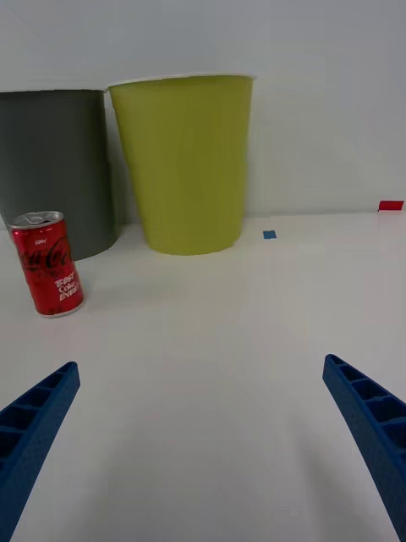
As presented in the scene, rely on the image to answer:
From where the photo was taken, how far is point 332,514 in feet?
0.558

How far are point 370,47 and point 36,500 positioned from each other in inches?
26.89

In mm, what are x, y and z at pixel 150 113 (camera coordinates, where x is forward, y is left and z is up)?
(398, 62, 190)

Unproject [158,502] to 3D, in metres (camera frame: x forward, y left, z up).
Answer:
(0.180, 0.024, -0.127)

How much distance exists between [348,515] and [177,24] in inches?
24.24

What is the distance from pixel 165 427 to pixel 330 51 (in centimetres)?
58.4

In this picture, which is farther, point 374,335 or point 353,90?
point 353,90

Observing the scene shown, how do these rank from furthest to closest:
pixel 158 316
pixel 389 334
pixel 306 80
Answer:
pixel 306 80 → pixel 158 316 → pixel 389 334

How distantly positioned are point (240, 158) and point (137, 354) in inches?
11.98

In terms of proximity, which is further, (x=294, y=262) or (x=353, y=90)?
(x=353, y=90)

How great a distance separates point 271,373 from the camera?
264mm

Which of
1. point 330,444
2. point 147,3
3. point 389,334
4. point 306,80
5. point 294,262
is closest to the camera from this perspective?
point 330,444

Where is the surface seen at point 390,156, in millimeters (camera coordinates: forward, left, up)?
(592, -339, 208)

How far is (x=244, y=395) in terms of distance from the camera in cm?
24.4

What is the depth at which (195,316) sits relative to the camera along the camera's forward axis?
1.130ft

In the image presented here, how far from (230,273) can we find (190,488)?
275 millimetres

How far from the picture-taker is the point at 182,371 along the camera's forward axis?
0.273 metres

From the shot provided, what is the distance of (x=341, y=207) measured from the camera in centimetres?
63.8

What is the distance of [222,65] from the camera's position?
52.8 cm

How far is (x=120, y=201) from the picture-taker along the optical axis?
2.110ft

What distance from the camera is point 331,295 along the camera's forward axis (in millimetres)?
366

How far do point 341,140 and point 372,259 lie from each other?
0.257 m

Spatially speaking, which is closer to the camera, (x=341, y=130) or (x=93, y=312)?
(x=93, y=312)
